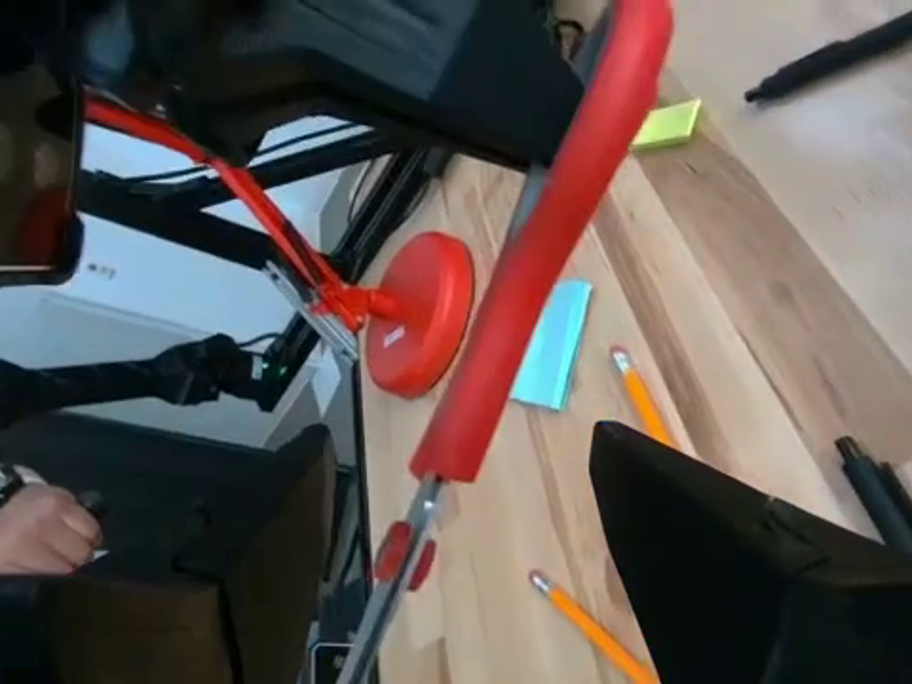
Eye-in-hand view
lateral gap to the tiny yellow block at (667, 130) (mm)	right by 132
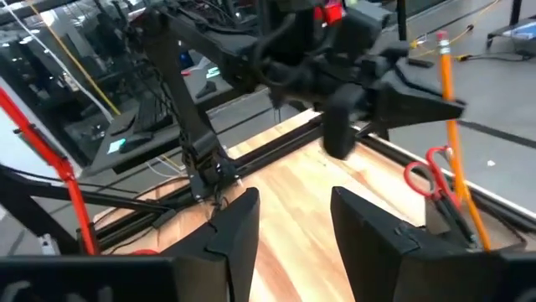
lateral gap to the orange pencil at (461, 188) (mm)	right by 232
